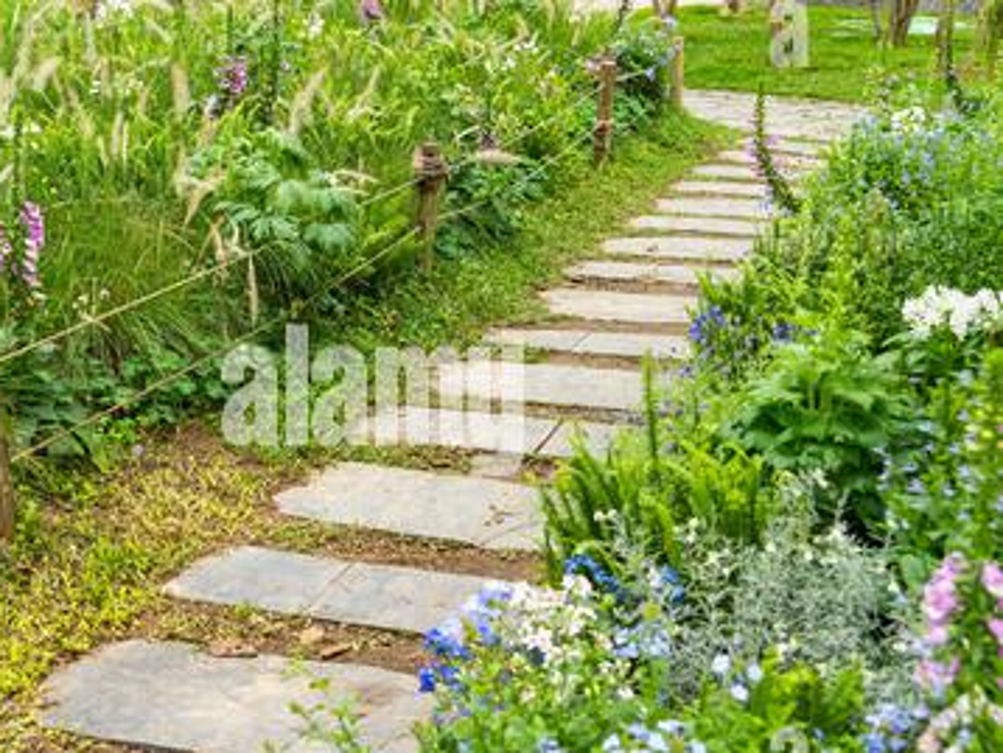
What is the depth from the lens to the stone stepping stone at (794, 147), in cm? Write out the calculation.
Edges: (768, 140), (825, 147)
True size parallel to the image plane ≈ 36.0 cm
Size in the image = sqrt((825 - 768)^2 + (147 - 140)^2) = 57 px
Focal length ≈ 1590 px
Distance from the camera = focal length * true size / size in the image = 1590 * 36.0 / 57 = 1004.2 cm
